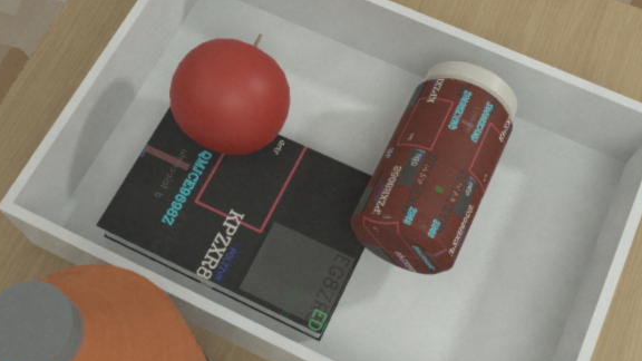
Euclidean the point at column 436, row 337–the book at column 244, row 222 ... 6 inches.
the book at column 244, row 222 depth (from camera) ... 23 inches.
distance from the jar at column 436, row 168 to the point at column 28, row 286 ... 12 inches.
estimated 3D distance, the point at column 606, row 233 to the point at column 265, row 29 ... 12 inches.
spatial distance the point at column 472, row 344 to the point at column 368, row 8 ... 10 inches.
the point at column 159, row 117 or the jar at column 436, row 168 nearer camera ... The jar at column 436, row 168.
